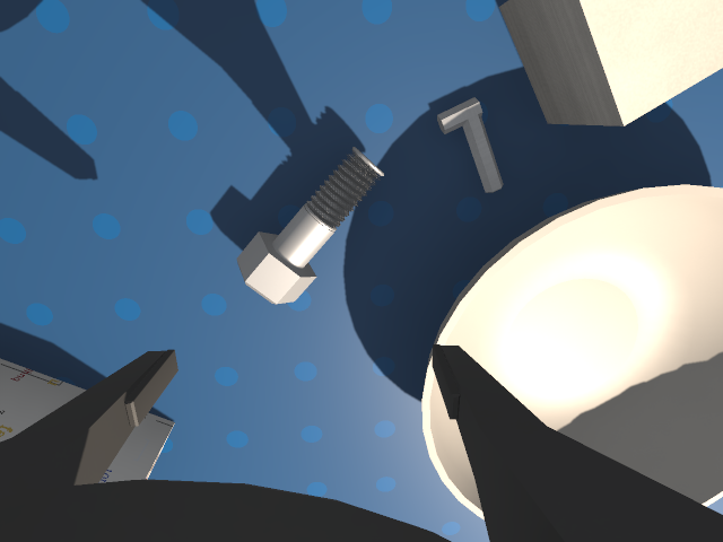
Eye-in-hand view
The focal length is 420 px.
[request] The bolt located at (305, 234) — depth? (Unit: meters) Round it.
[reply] ~0.15m.
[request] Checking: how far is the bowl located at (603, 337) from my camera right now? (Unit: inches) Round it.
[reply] ~8in.
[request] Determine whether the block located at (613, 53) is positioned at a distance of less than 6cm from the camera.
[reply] No.
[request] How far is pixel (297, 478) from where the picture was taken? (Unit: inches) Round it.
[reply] ~9in.
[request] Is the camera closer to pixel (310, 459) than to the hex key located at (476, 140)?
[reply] No.
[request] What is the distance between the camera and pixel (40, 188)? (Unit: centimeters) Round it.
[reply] ~16cm.
